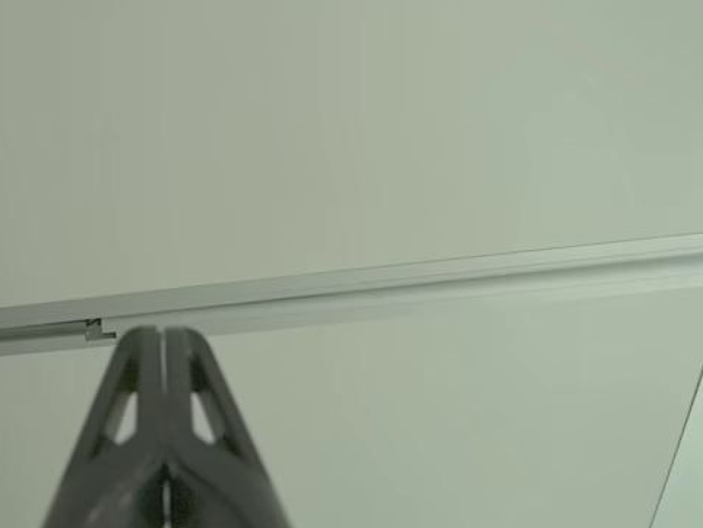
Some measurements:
Prompt: Relative to the camera, is the spot at (x=465, y=512) nearer than the spot at (x=621, y=127)? Return a boolean.
Response: False

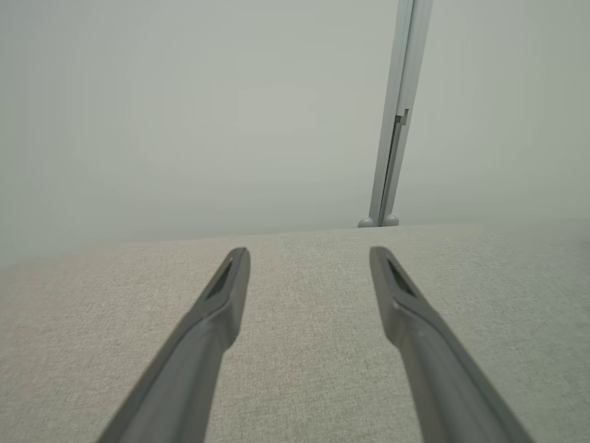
Prompt: Relative to the camera, is the spot at (x=45, y=24) nearer than the spot at (x=124, y=260)? Return a boolean.
Response: False

